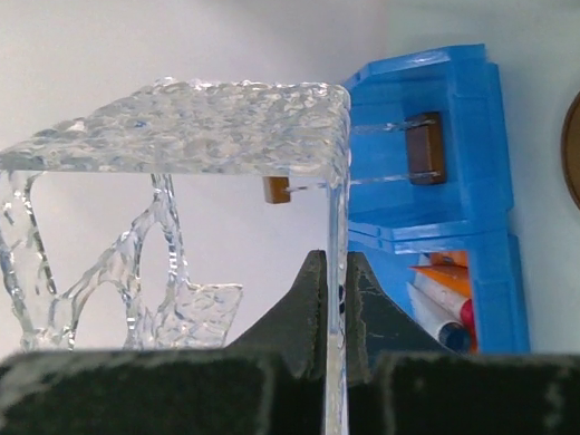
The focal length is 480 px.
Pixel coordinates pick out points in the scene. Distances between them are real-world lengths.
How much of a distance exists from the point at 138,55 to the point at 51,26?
9.4 cm

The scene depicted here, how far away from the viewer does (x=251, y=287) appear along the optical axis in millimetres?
770

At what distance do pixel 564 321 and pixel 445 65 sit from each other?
0.753ft

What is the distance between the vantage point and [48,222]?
65.7 cm

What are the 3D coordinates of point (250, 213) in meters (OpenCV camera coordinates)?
(-0.055, -0.006, 0.719)

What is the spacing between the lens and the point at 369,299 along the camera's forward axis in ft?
0.32

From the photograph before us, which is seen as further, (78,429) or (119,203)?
(119,203)

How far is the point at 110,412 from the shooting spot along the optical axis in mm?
34

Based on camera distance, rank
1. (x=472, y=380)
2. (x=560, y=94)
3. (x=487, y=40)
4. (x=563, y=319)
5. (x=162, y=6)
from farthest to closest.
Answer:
(x=162, y=6) → (x=487, y=40) → (x=563, y=319) → (x=560, y=94) → (x=472, y=380)

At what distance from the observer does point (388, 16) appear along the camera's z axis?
60.6 centimetres

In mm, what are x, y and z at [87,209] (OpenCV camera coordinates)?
(-262, -12, 665)

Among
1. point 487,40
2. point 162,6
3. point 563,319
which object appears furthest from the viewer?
point 162,6

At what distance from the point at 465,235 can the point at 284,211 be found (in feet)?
1.24

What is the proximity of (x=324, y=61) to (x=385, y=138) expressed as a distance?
0.485 feet

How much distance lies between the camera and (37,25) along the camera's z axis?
1.865 feet

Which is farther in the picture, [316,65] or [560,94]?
[316,65]

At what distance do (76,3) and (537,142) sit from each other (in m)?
0.52

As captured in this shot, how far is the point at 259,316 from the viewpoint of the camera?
2.607 ft

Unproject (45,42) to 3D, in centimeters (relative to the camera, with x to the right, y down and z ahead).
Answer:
(-27.8, -20.1, 57.7)

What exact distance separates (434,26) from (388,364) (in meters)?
0.53

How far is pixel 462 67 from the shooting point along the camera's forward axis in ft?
1.22

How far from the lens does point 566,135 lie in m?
0.29

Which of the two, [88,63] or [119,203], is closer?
[88,63]
